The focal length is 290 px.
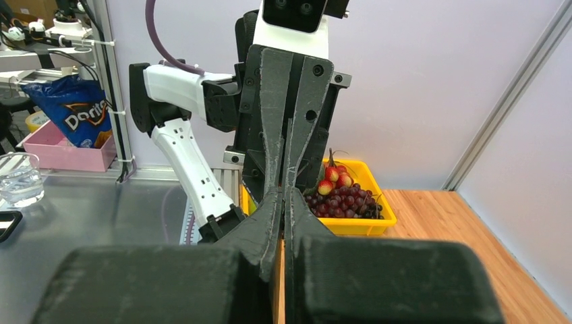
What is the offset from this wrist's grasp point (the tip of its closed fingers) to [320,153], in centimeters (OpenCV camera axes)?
(3.5, -2.3, 7.9)

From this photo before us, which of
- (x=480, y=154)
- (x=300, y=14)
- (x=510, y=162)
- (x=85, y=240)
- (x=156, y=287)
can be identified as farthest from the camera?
(x=480, y=154)

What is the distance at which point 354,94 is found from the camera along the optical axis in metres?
0.757

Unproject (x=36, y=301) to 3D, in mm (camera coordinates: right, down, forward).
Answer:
(-412, 236, 480)

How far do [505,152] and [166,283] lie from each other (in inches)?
39.55

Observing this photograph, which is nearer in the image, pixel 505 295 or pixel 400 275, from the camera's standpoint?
pixel 400 275

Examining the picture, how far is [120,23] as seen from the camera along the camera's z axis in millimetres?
583

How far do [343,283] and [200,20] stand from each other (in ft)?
2.223

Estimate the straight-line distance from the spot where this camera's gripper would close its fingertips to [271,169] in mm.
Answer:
26

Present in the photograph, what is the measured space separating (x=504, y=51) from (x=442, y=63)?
16.3 cm

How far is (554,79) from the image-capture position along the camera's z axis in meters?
0.698

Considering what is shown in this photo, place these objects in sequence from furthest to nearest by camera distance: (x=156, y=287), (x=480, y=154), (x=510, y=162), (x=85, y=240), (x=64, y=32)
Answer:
(x=64, y=32) > (x=480, y=154) > (x=510, y=162) > (x=85, y=240) > (x=156, y=287)

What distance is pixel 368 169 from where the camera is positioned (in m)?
0.845

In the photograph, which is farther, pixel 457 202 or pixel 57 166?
pixel 457 202

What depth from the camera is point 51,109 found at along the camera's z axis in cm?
61.6

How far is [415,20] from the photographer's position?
2.182 feet

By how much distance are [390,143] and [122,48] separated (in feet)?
2.401

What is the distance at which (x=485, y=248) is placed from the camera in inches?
29.91

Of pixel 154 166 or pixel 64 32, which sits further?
pixel 64 32

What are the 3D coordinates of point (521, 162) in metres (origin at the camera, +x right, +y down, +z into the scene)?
(0.636, 0.005, 0.763)

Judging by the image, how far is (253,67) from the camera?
207mm

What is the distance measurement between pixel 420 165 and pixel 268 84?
0.862 meters

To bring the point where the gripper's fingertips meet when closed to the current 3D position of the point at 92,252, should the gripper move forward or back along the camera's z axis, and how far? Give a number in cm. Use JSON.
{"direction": "back", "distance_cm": 11.5}

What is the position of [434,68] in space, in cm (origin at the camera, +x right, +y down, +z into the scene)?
(38.9, -23.6, 74.0)

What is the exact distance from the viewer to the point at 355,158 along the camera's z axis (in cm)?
88.1

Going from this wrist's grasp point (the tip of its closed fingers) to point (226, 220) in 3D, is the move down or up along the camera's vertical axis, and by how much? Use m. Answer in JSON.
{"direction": "down", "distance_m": 0.087}

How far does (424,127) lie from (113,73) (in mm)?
816
